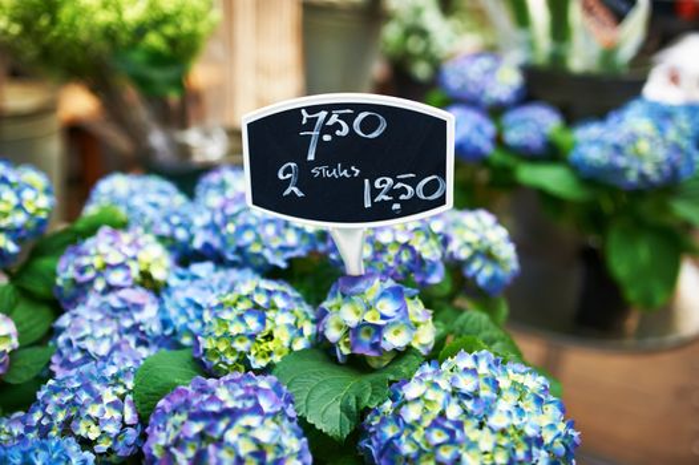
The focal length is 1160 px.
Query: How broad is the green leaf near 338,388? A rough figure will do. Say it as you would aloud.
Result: Eight centimetres
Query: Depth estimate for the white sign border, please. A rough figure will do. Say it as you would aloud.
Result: Seventy-four centimetres
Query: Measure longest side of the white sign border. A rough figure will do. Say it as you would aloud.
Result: Thirteen centimetres
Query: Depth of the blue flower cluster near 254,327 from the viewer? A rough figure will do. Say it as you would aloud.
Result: Seventy-six centimetres
